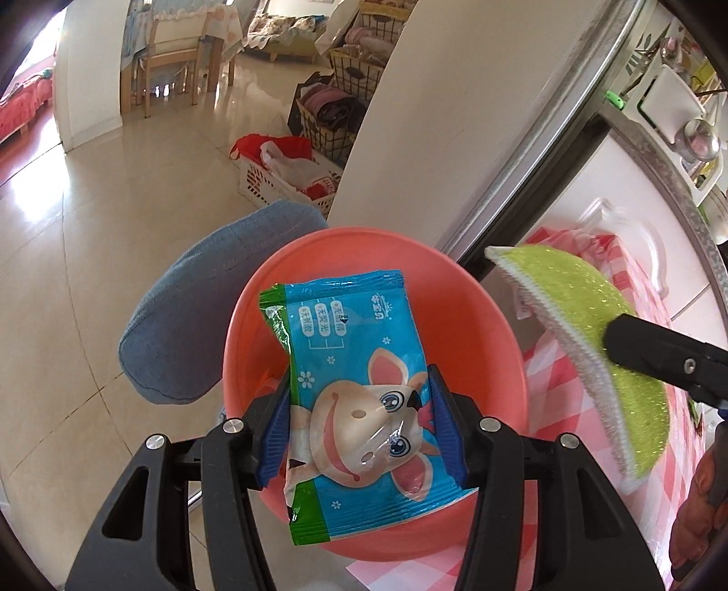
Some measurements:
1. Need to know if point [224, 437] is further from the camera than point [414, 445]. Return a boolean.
false
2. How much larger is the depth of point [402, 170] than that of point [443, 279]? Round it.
About 12 centimetres.
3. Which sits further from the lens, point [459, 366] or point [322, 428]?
Looks like point [459, 366].
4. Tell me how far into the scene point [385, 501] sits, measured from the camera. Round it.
Maybe 8 centimetres.
